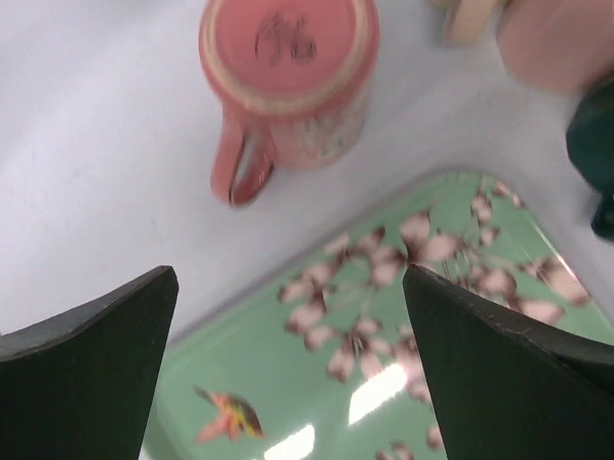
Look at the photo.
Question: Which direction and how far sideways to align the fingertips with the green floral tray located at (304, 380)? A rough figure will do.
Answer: 10 mm to the right.

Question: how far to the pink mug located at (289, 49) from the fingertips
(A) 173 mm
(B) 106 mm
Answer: B

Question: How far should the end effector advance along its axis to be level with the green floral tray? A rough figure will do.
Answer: 13 mm.

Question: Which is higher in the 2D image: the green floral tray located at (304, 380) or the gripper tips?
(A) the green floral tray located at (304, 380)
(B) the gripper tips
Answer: B

